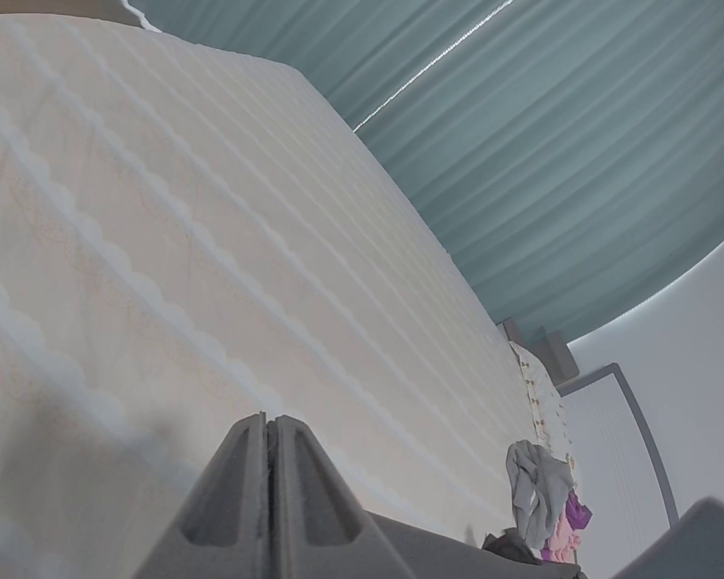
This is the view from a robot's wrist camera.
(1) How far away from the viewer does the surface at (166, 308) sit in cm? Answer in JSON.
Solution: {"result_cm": 17.9}
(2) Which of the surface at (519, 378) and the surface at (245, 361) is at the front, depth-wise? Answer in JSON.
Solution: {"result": "surface at (245, 361)"}
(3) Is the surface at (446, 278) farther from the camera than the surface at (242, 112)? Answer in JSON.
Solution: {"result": true}
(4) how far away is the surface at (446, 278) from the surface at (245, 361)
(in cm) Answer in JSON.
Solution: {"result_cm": 83.6}
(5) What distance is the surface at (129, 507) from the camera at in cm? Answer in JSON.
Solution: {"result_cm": 11.0}
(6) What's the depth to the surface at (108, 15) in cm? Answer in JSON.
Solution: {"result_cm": 89.1}
